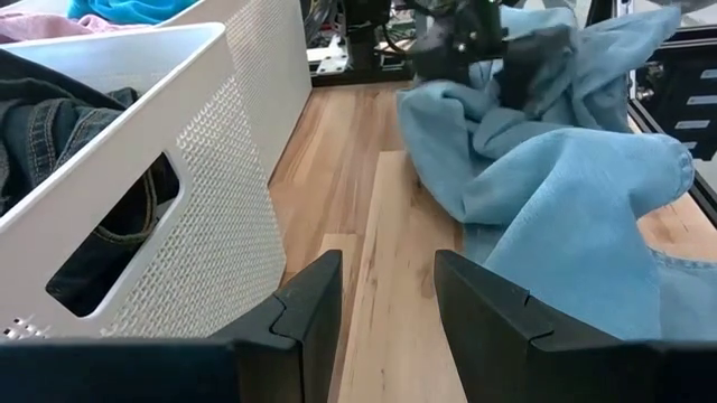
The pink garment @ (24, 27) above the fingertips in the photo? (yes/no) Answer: yes
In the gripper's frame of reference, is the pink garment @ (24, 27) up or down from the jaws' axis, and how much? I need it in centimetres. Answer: up by 9.2 centimetres
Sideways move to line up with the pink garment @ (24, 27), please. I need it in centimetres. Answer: left by 29.4 centimetres
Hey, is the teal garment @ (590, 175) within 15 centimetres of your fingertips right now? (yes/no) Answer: no
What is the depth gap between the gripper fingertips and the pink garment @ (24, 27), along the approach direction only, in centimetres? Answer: 23.7 centimetres
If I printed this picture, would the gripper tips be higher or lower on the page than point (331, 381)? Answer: higher
